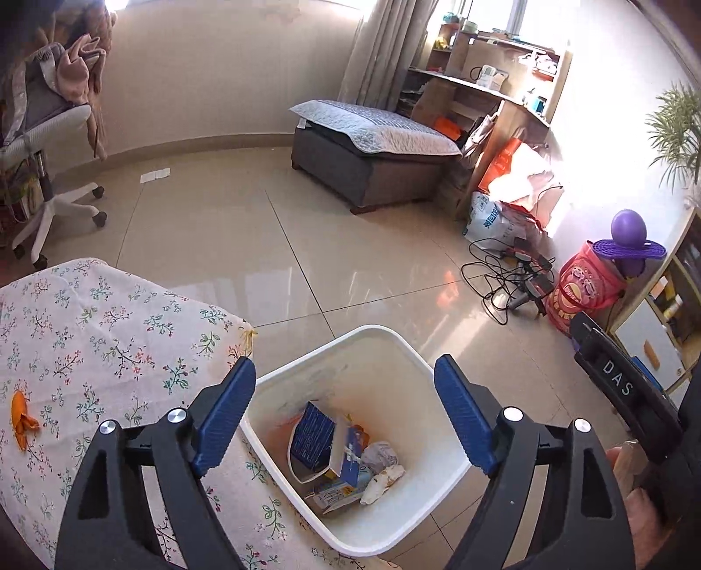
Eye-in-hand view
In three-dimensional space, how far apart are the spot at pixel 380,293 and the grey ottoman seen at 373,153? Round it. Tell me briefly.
The distance is about 49 cm.
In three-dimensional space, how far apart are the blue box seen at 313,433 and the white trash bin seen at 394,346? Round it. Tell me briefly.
The distance is about 19 cm.
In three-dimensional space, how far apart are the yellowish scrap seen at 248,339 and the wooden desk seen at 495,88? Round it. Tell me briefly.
The distance is about 178 cm.
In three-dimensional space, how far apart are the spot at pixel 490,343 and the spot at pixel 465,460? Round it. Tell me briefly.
The distance is about 59 cm.
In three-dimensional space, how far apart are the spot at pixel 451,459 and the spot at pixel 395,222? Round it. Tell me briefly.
The distance is about 97 cm.
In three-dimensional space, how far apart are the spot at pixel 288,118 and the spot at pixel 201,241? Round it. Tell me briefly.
The distance is about 115 cm.
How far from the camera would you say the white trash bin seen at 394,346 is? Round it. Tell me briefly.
About 35 cm from the camera.
